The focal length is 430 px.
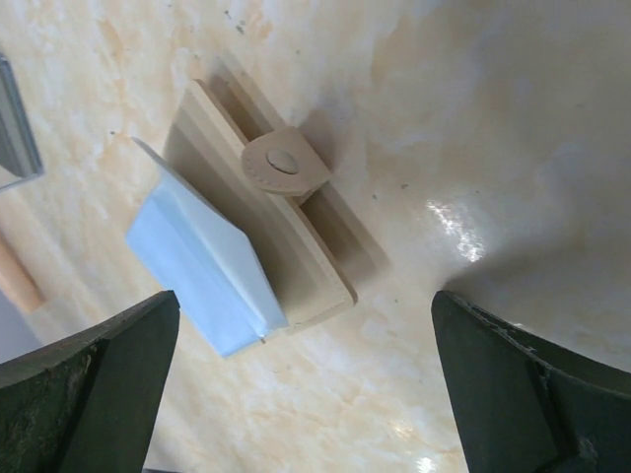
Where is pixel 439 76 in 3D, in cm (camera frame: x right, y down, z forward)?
(3.4, -4.4, 11.7)

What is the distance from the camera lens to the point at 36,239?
438mm

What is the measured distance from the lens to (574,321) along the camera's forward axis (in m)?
0.12

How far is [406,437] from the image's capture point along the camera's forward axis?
199 mm

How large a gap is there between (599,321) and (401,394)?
93 mm

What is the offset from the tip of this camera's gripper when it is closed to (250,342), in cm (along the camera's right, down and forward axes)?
(-3.2, 3.7, 8.6)

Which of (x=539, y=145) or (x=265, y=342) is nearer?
(x=539, y=145)

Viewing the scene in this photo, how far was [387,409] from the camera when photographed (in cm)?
19.8

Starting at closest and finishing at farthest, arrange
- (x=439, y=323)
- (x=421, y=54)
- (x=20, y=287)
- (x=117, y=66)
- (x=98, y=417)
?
(x=98, y=417)
(x=421, y=54)
(x=439, y=323)
(x=117, y=66)
(x=20, y=287)

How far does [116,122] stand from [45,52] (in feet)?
0.22

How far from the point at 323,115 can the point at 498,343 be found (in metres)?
0.09

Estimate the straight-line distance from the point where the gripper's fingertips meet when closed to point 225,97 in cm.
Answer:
8.7

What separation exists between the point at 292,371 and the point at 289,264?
9.7 cm

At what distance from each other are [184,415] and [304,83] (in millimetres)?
355

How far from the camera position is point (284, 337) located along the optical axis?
0.23m

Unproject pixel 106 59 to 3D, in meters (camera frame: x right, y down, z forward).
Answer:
(-0.104, -0.089, 0.213)

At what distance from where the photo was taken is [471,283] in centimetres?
14.0

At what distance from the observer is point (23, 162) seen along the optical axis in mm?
323

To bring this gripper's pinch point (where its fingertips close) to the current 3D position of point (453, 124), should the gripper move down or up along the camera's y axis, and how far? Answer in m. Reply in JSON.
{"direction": "up", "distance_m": 0.053}

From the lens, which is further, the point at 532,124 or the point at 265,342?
the point at 265,342

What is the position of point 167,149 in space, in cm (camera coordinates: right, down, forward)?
(-6.7, -3.9, 19.2)

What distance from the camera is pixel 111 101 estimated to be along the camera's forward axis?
0.744ft

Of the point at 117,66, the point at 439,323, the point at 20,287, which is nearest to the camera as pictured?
the point at 439,323

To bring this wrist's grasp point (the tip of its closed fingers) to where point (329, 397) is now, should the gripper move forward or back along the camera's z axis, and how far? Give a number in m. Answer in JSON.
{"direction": "forward", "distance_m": 0.076}

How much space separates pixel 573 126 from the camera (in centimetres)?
10.2

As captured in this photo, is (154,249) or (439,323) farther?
(154,249)

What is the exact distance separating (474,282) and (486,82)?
2.46 inches
